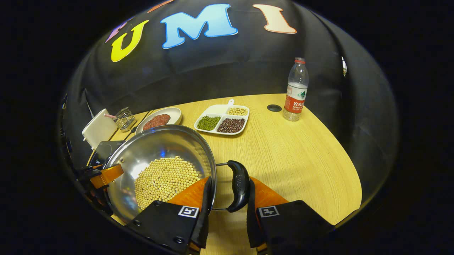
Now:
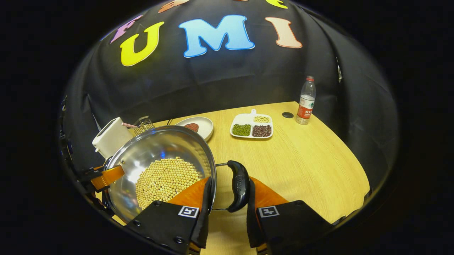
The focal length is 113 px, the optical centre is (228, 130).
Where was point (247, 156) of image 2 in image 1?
hidden
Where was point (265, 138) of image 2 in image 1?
[232, 135]
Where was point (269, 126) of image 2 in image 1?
[242, 120]
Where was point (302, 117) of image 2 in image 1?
[290, 111]
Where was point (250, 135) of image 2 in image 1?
[214, 130]
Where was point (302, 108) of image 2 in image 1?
[289, 99]
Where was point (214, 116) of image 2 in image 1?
[189, 107]
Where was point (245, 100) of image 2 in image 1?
[227, 91]
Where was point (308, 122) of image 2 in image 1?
[299, 118]
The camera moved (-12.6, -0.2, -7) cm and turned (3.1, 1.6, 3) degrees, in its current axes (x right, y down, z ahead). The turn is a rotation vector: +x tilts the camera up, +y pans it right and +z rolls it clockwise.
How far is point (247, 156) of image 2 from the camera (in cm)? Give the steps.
Same point in image 1: hidden, so can't triangulate
Estimated depth ≈ 34.1 cm
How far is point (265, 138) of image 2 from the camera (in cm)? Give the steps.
Same point in image 1: (232, 135)
Lens distortion: small
Without the rotation = (232, 135) rotated by (-3.1, -1.6, -3) degrees = (229, 141)
Parallax in x = 229 - 265 = -36 px
Pixels from centre = 229 - 228 = 1 px
Depth = (focal length · move right - pixels from centre · move ahead) / parallax = (113 · (-12.6) - 1 · (-7)) / (-36) = (-1423.8 - (-7)) / (-36) = -1416.8 / (-36) = 39.4 cm
